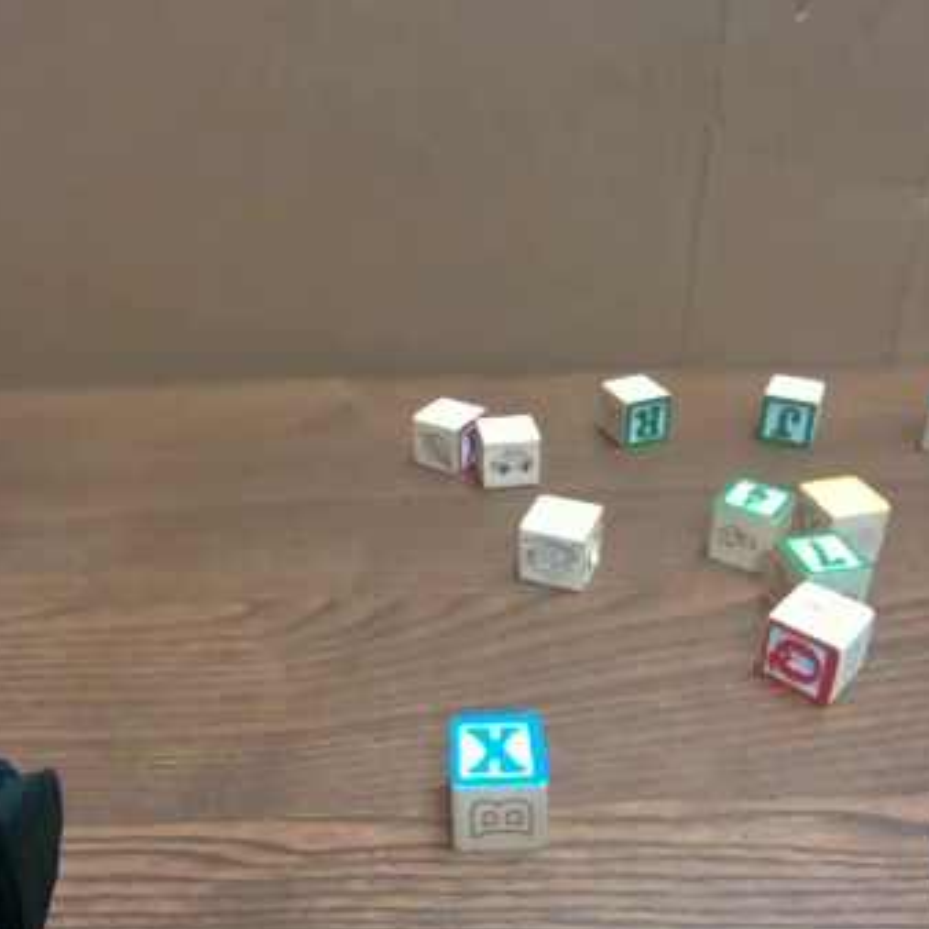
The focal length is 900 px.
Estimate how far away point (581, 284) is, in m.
0.592
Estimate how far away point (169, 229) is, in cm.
57.3
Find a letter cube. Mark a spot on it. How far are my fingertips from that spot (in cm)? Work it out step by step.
Where the fingertips would meet: pixel (455, 812), depth ≈ 9.5 cm
Letter cube: pixel (496, 740), depth ≈ 28.0 cm
Ahead = object depth - fingertip depth = 28.0 - 9.5 = 18.5 cm
Right of the fingertips ≈ 1.1 cm
Down from the fingertips ≈ 4.3 cm
Straight-line distance = √(ahead² + right² + down²) = √(18.5² + 1.1² + 4.3²) = 19.0 cm
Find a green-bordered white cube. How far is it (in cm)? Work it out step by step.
Pixel: (751, 507)
Edge pixels: (739, 565), (760, 483)
Apparent span = √((760 - 739)² + (565 - 483)²) = 85 px
Actual span ≈ 3.9 cm
Distance = focal length · actual span / apparent span = 900 · 3.9 / 85 = 41.3 cm
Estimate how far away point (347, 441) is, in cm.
53.3
